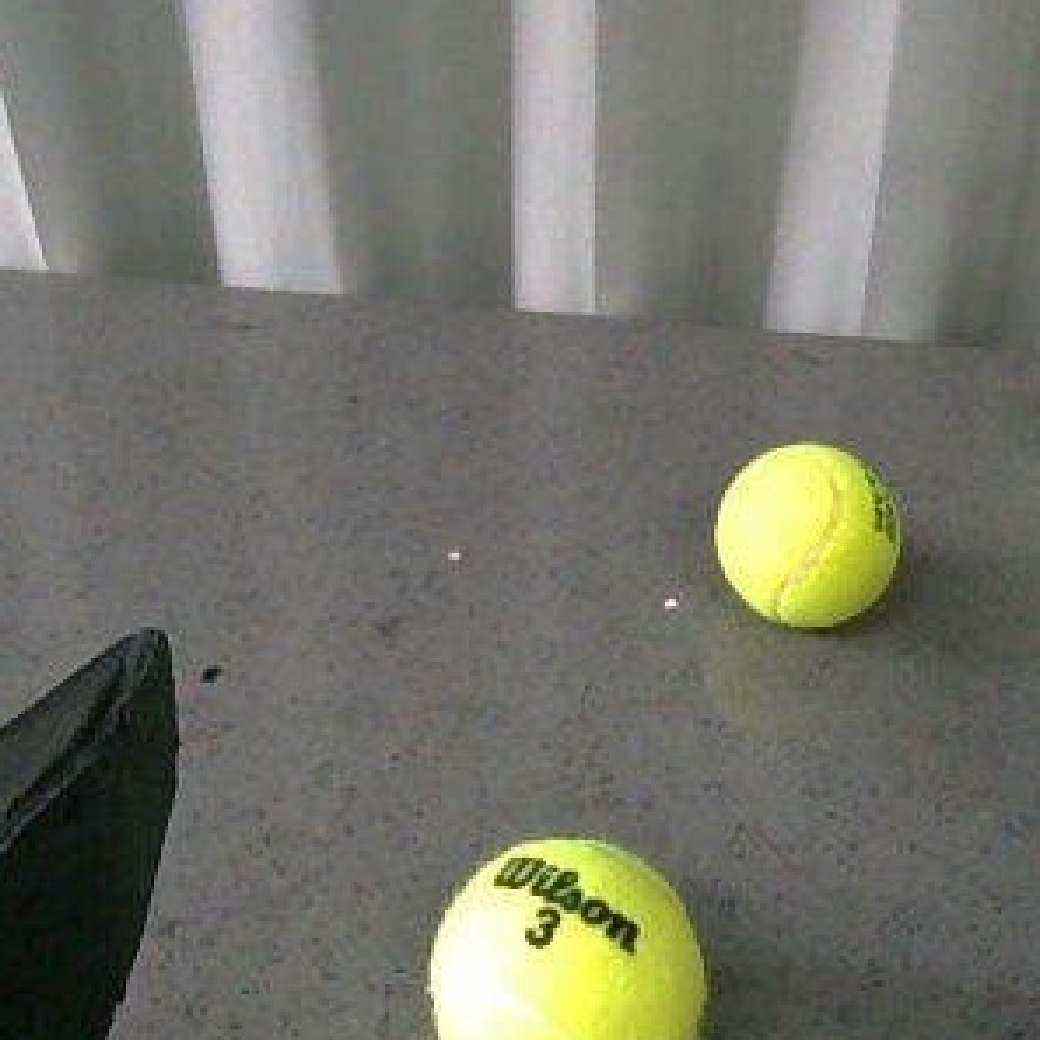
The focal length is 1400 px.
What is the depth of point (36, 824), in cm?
7.8
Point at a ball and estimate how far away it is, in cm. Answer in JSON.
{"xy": [569, 982], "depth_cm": 32.5}
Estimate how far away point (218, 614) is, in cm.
51.2
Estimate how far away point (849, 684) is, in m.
0.497
